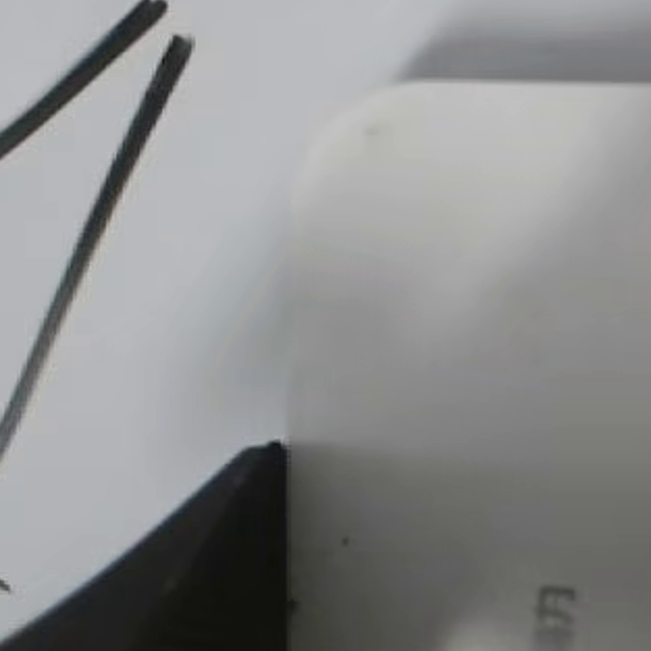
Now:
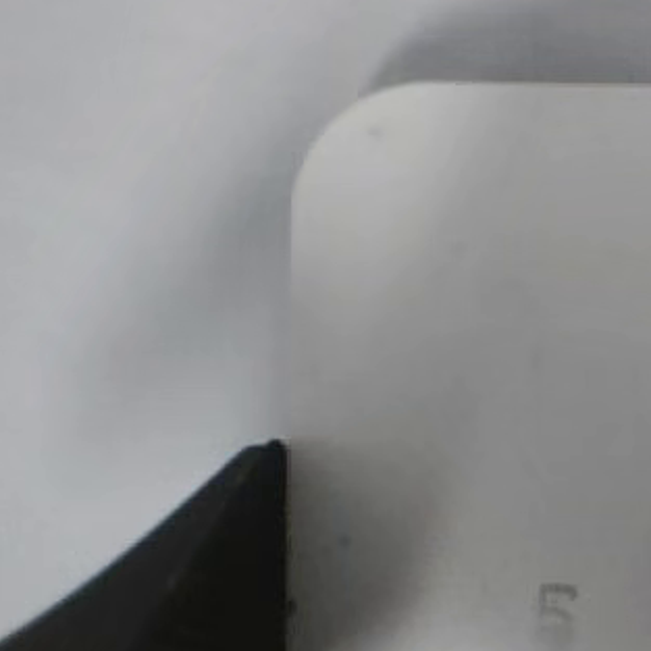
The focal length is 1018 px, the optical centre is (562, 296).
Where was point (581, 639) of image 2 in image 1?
moved
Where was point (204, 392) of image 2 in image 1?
out of view
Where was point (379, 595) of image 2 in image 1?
moved
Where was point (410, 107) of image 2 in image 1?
moved
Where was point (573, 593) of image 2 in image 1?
moved
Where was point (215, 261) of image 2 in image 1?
out of view
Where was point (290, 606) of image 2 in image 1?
on the gripper
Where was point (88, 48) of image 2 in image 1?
out of view
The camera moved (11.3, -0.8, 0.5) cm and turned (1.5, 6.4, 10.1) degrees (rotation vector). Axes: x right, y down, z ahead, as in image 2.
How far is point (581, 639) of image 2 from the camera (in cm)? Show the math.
Match in image 1: it moved, so can't triangulate
Depth ≈ 11.3 cm
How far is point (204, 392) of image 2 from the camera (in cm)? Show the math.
Match in image 1: out of view, so can't triangulate
Depth ≈ 15.4 cm
